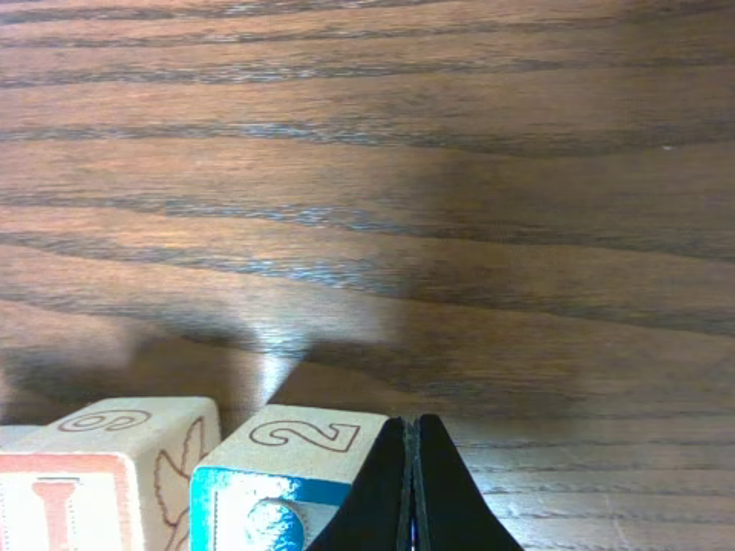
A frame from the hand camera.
What's the distance to the surface at (536, 515) from the camera position?
Answer: 10.4cm or so.
What's the distance to the surface at (590, 452) from the camera position?
Answer: 10.1cm or so.
What's the distance to the surface at (264, 316) from the camera position?
Answer: 11.3cm or so.
What's the distance to the surface at (29, 31) from the camera position?
Answer: 11.8cm or so.
What's the distance to the surface at (429, 502) from the camera position?
Answer: 6.3cm or so.
What's the distance to the surface at (22, 499) from the camera position?
Answer: 9.4cm or so.
Looking at this photo, what's the depth of the surface at (398, 473)?
Answer: Roughly 7.3cm from the viewpoint.
